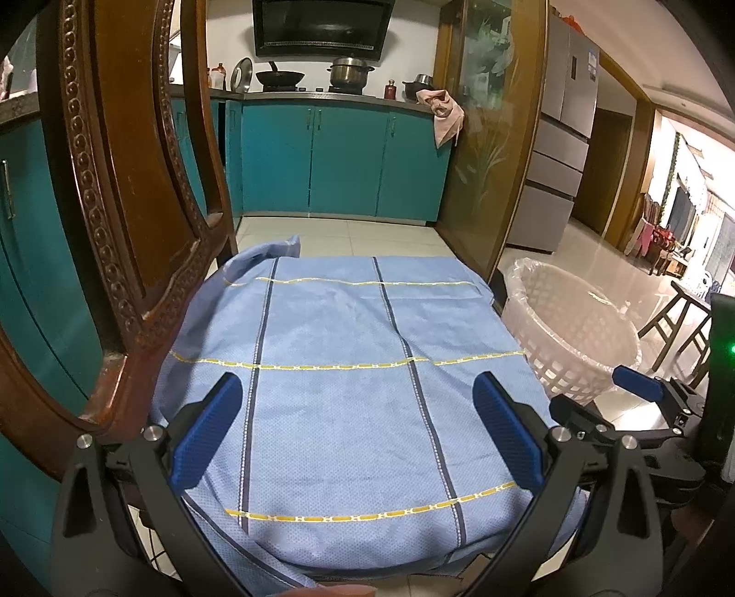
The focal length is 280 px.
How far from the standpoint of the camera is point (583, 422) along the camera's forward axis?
0.11 m

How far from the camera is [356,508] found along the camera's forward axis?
0.17 m

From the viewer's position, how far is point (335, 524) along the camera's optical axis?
0.16 metres

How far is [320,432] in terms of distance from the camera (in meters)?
0.23

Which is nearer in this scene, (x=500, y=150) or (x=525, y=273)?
(x=525, y=273)

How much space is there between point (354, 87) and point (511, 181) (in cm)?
113.4

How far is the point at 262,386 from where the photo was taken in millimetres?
259

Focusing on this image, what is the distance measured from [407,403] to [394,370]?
41 millimetres

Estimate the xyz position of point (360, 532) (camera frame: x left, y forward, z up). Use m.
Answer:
(-0.003, 0.153, -0.174)

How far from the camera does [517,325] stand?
0.34 meters

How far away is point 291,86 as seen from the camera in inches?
54.48

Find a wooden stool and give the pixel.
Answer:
(675, 317)

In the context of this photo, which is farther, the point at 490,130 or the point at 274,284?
the point at 490,130

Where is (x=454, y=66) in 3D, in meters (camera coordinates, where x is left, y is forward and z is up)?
(-0.667, 1.355, 1.556)

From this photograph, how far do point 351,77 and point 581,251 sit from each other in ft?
8.30

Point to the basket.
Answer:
(570, 340)

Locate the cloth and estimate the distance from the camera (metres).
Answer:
[349, 395], 0.261 metres

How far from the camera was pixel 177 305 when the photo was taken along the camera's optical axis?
22.8 cm

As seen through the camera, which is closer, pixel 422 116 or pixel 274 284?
pixel 274 284

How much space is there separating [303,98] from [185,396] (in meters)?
1.59
